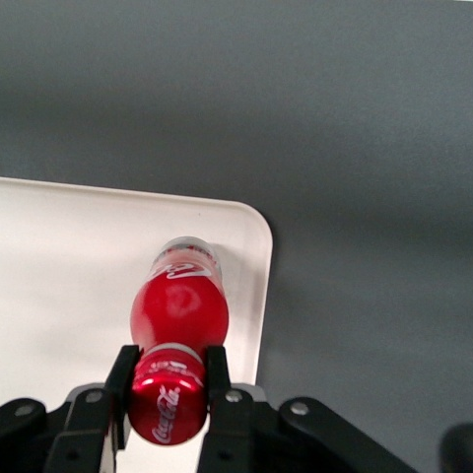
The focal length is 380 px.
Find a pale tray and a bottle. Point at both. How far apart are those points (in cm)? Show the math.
Pale tray: pixel (11, 297), depth ≈ 34.7 cm
Bottle: pixel (179, 306), depth ≈ 15.2 cm
Difference across the image ≈ 16.3 cm
Depth difference = 34.7 - 15.2 = 19.5 cm
Straight-line distance = sqrt(difference across the image^2 + depth difference^2) = sqrt(16.3^2 + 19.5^2) = 25.4 cm
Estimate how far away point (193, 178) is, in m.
0.329
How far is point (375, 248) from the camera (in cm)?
31.4
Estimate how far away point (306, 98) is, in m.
0.318
